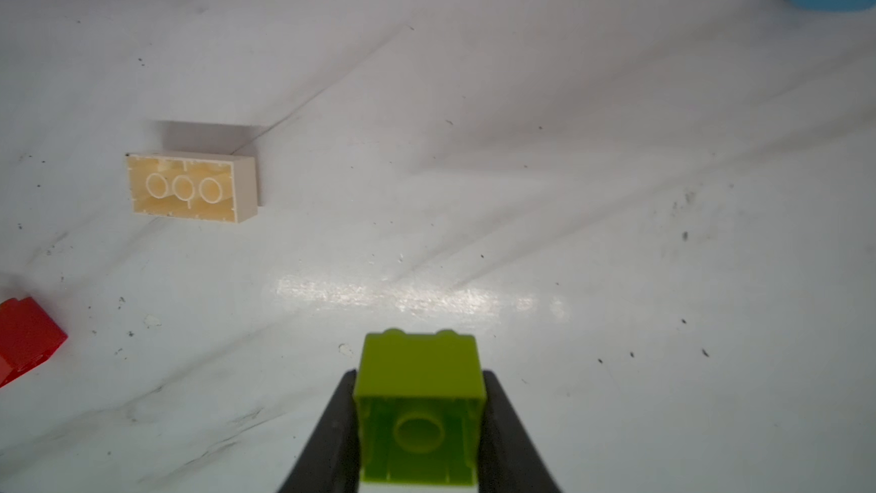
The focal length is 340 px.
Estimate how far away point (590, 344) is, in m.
0.191
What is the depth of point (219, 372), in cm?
23.2
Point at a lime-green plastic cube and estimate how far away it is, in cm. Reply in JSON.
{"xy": [419, 388], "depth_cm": 8.1}
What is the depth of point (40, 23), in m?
0.194
